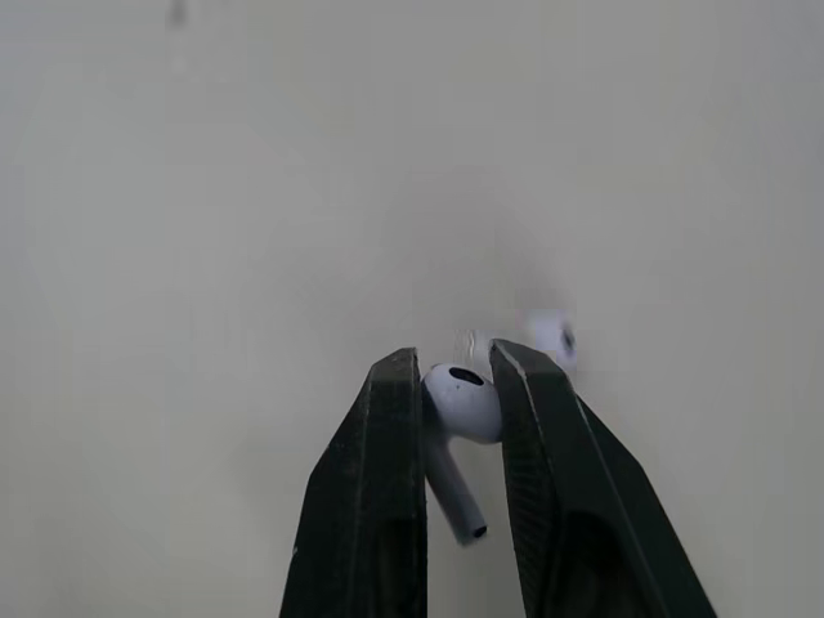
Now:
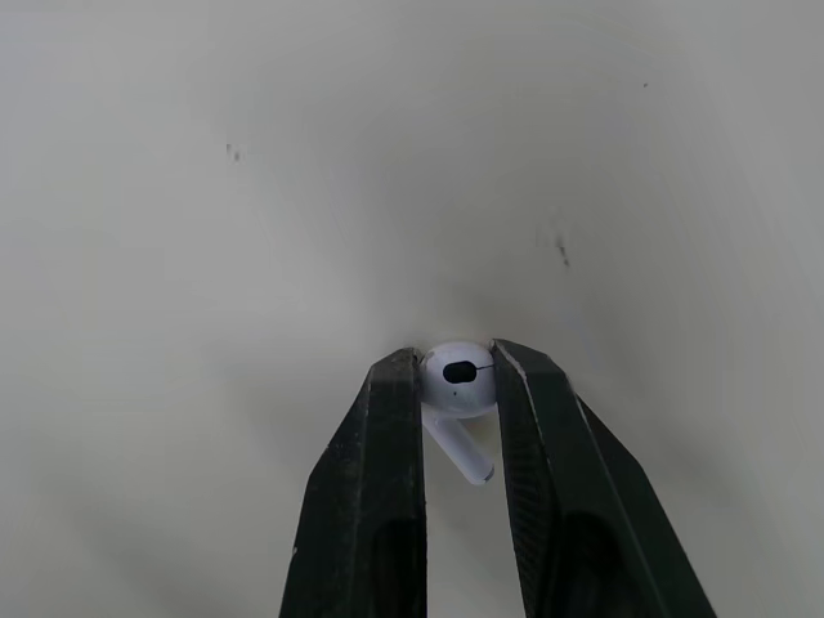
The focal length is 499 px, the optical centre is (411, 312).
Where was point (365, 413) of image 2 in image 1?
on the gripper
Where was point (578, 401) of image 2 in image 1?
on the gripper
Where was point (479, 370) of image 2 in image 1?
moved
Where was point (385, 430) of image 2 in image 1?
on the gripper
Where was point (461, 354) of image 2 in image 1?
moved
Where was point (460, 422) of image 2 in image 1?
moved
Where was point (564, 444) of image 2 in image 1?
on the gripper
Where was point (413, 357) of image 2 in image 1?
on the gripper
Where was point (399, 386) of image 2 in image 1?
on the gripper
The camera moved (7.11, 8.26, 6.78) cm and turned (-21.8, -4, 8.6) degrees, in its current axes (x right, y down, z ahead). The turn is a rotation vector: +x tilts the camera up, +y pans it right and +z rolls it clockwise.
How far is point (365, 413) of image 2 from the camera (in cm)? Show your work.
Match in image 1: it moves with the camera, so can't triangulate
Depth by eye: about 7.4 cm
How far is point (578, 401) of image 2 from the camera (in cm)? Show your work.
Match in image 1: it moves with the camera, so can't triangulate
Depth by eye: about 7.4 cm
